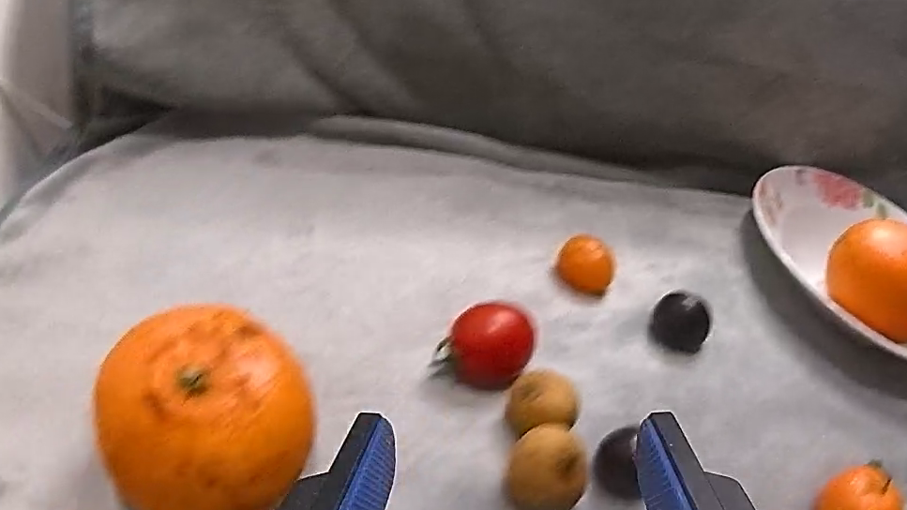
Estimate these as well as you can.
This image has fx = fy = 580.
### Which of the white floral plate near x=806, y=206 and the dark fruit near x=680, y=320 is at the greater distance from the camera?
the white floral plate

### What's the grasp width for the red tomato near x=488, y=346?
32mm

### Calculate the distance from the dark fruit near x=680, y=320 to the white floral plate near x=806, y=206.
176mm

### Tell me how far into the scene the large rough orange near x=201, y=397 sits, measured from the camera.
136mm

